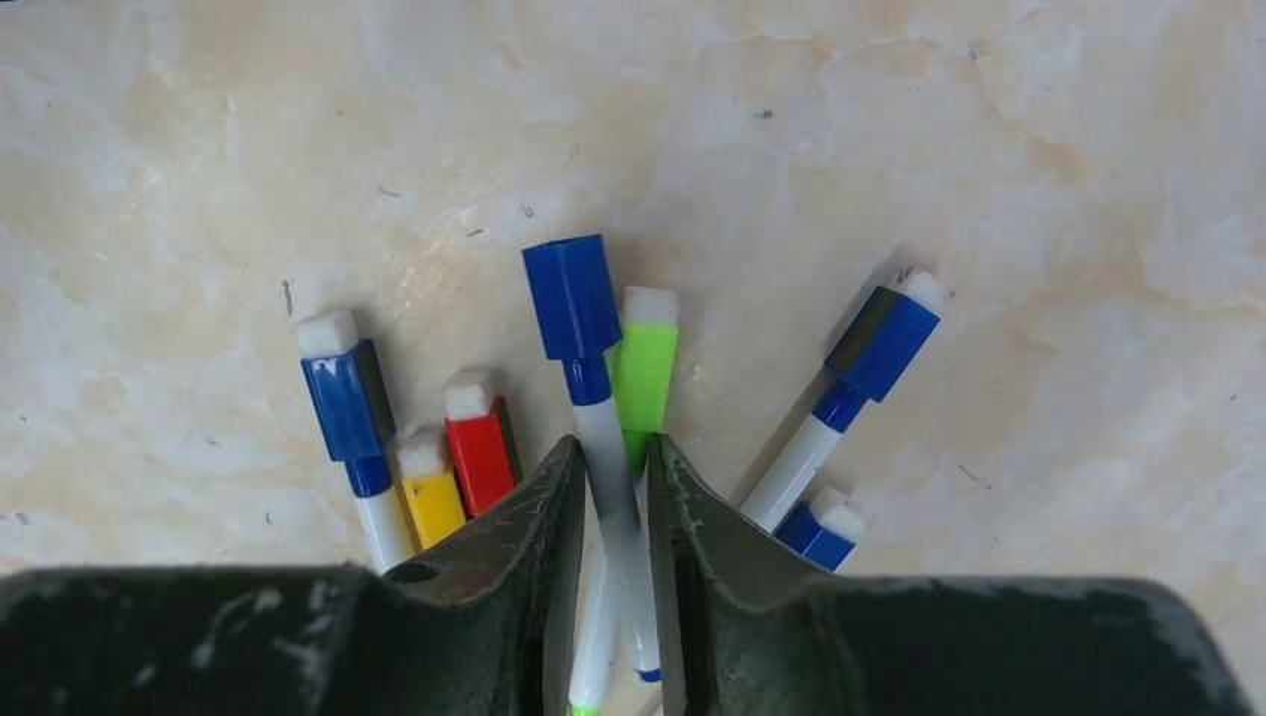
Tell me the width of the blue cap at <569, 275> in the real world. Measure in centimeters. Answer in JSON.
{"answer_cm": 1.6}

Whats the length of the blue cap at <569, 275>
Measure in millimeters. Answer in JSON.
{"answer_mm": 33}

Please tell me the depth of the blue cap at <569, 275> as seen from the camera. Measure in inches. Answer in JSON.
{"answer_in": 4.8}

